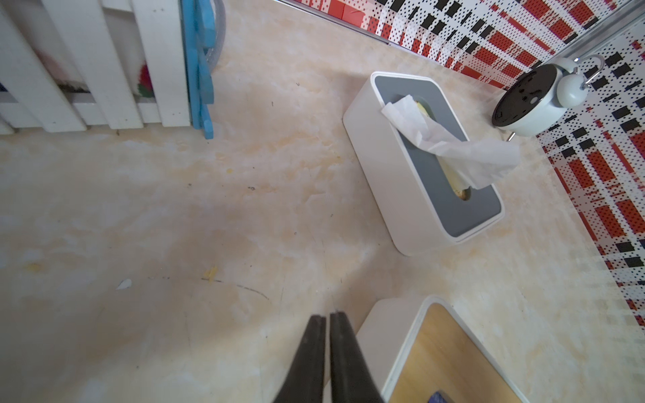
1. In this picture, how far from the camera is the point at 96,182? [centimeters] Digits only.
15
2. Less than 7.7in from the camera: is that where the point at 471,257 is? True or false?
false
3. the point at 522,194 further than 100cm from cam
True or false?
false
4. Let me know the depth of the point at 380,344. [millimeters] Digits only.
157
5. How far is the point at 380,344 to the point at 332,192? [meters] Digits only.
0.13
